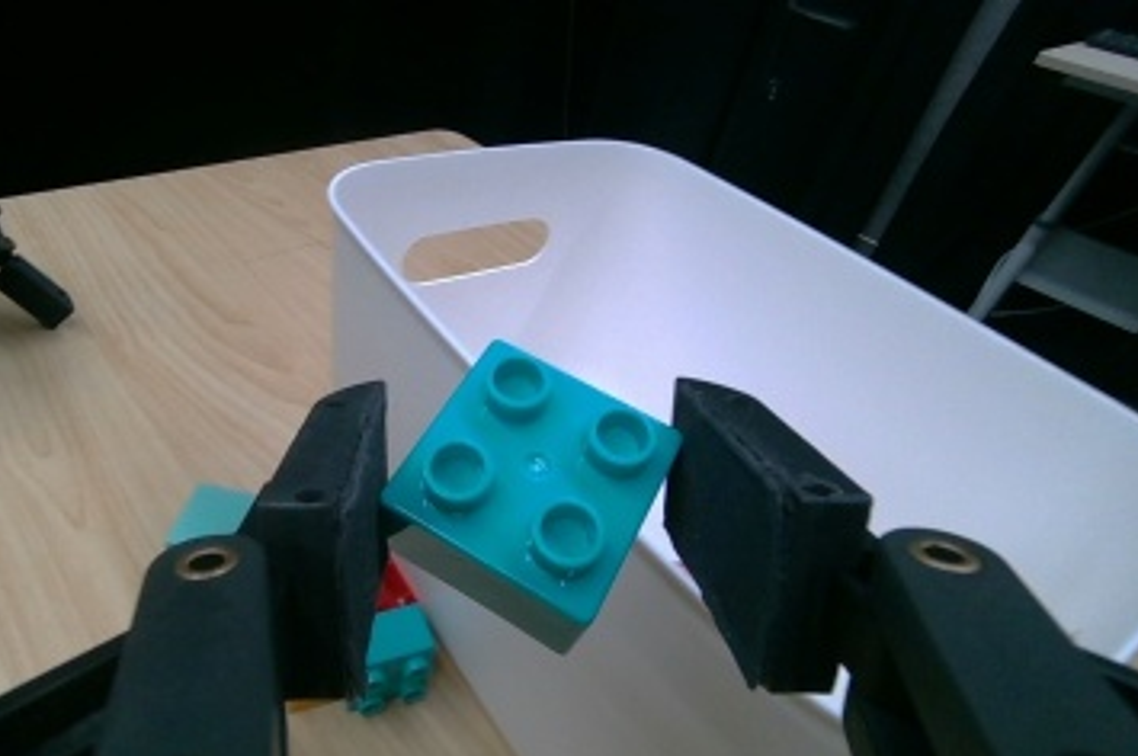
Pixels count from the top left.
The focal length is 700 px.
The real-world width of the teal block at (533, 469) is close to 3 cm.
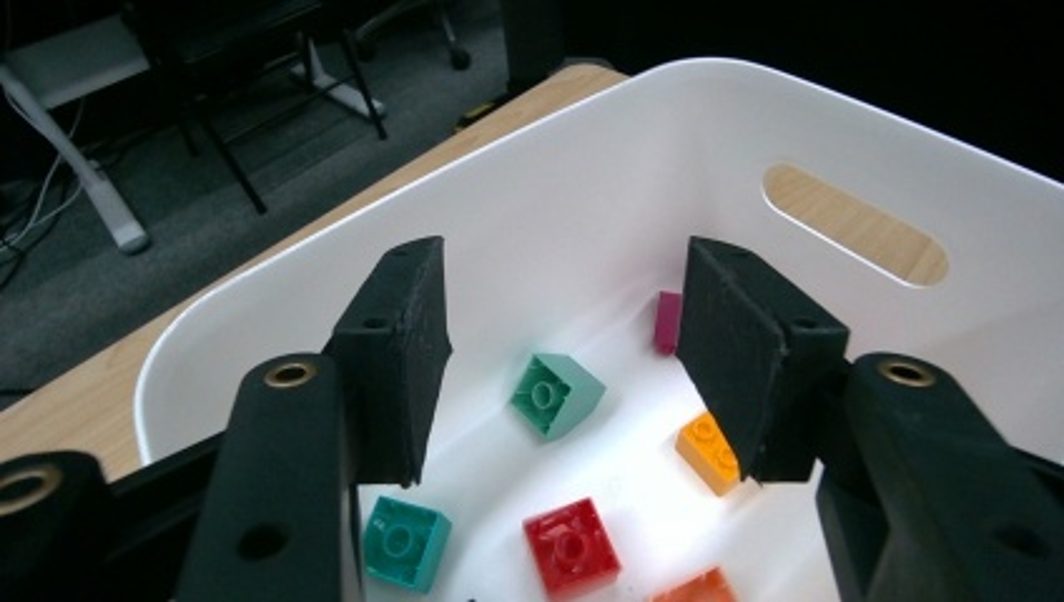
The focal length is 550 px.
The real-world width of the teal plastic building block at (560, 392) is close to 4 cm.
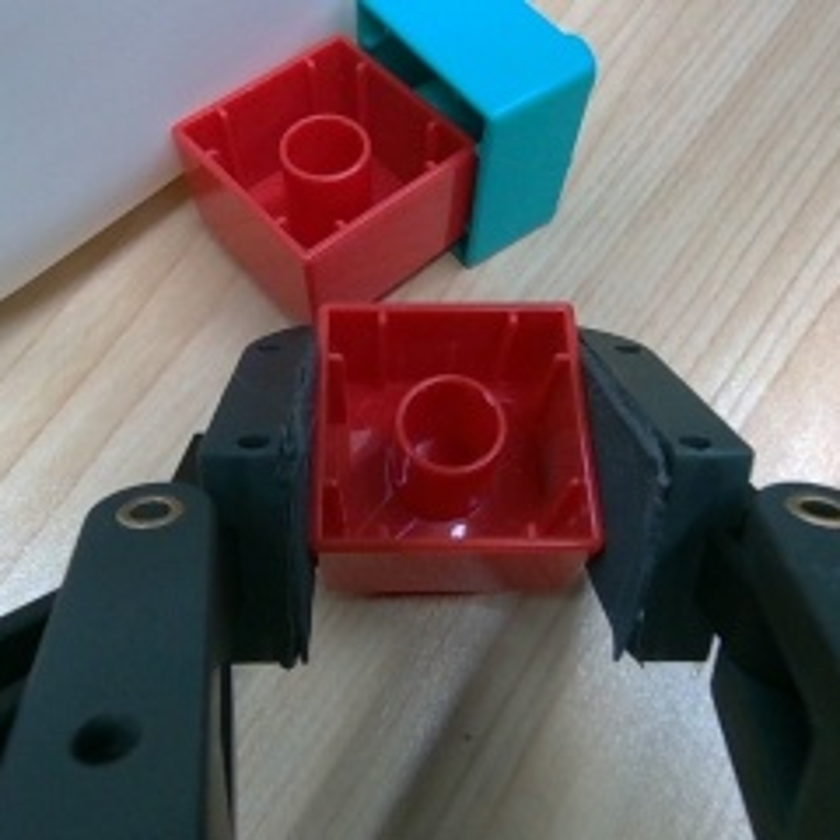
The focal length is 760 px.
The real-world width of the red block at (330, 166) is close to 4 cm.
